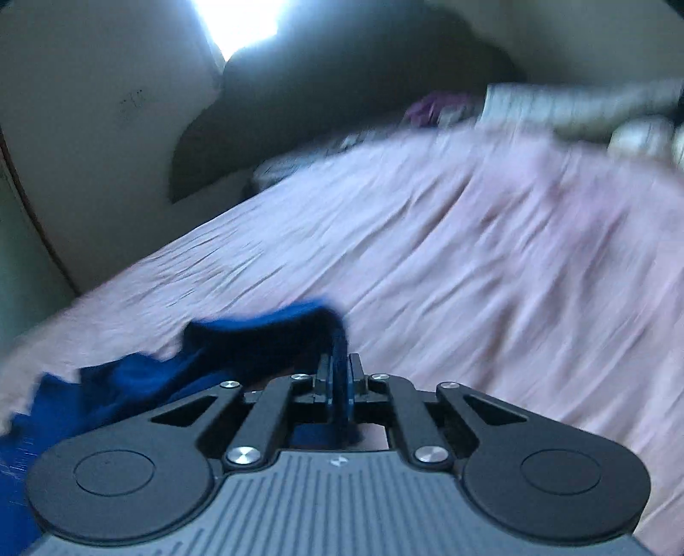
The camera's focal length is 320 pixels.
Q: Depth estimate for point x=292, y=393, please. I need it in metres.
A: Roughly 0.090 m.
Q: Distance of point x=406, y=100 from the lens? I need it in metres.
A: Roughly 1.435 m.
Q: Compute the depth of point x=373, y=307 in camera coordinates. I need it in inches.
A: Roughly 9.1 in.
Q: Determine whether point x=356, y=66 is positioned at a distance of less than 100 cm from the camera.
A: No.
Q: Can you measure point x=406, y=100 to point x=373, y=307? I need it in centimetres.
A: Roughly 158.5 cm.
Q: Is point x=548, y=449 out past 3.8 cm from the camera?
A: Yes.
